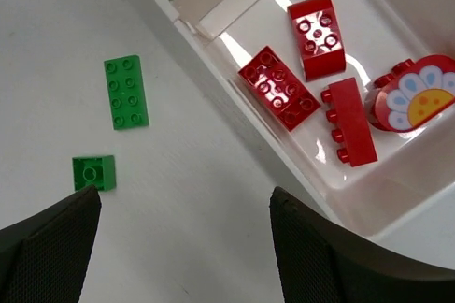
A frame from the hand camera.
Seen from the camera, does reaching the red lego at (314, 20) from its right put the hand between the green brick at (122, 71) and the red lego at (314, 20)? no
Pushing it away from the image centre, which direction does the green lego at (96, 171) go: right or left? left
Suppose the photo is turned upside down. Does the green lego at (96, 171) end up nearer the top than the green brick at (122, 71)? yes
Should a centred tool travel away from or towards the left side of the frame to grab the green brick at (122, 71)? towards
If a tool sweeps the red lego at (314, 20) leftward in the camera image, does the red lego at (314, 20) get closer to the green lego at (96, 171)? yes
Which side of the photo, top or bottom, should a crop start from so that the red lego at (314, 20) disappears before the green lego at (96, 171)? top
